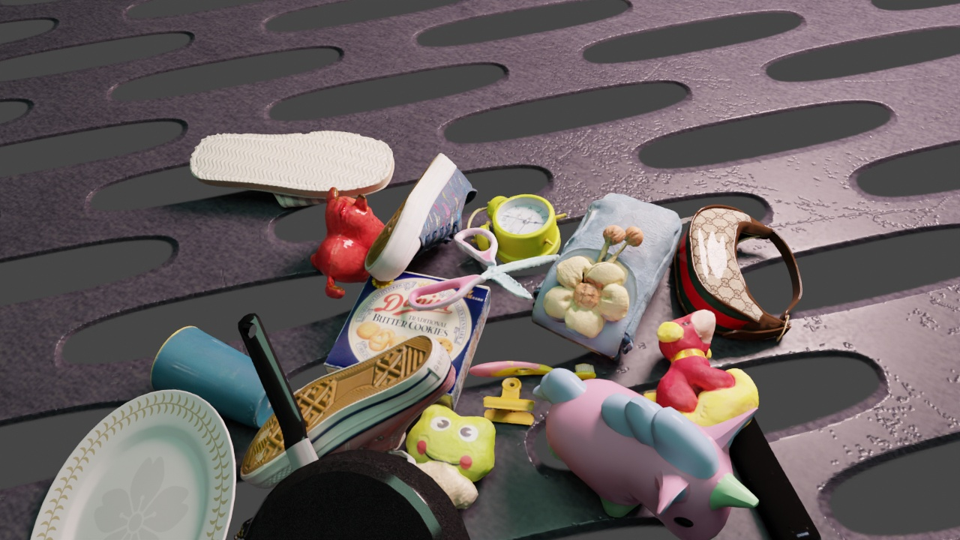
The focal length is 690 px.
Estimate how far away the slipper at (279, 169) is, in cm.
93.3
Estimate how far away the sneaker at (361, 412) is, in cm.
66.6
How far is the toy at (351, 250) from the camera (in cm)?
81.5
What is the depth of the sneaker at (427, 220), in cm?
82.4
